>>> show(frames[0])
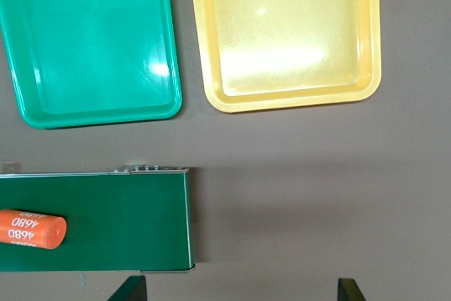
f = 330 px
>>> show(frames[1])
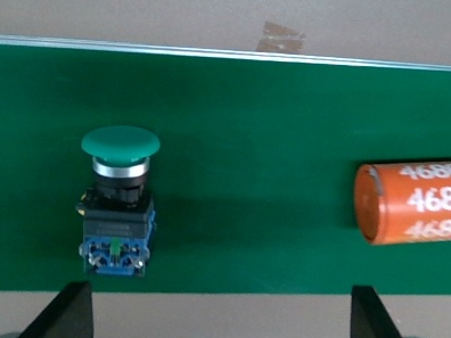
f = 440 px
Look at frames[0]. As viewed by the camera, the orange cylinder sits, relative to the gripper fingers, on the left.
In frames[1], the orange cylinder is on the right.
